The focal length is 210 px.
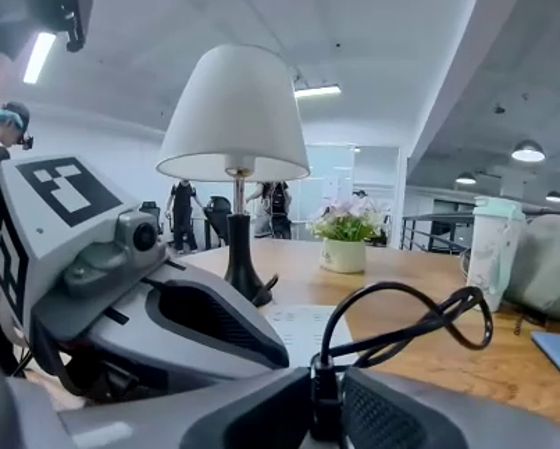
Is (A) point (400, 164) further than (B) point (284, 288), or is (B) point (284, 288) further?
(A) point (400, 164)

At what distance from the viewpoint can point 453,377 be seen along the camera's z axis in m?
0.117

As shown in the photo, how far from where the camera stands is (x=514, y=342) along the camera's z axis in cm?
13.3

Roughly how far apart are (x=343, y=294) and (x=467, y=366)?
0.233m

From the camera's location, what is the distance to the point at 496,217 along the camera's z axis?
0.713 ft

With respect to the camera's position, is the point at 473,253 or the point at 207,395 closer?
the point at 207,395

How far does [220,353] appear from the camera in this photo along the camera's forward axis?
9.5 cm

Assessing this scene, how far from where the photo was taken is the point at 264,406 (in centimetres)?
6.0

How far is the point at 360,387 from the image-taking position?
69 millimetres

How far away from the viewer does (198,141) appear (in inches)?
8.66

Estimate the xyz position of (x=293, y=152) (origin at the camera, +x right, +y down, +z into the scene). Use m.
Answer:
(0.014, -0.085, 0.249)

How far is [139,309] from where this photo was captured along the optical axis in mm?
102

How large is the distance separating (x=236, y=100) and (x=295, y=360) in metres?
0.267

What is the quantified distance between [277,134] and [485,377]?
337 mm

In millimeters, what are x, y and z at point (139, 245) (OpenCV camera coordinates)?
(-86, 10, 122)

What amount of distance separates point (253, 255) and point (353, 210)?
373mm

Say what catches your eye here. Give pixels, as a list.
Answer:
- cord (418, 317)

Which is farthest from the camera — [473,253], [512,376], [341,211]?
[341,211]
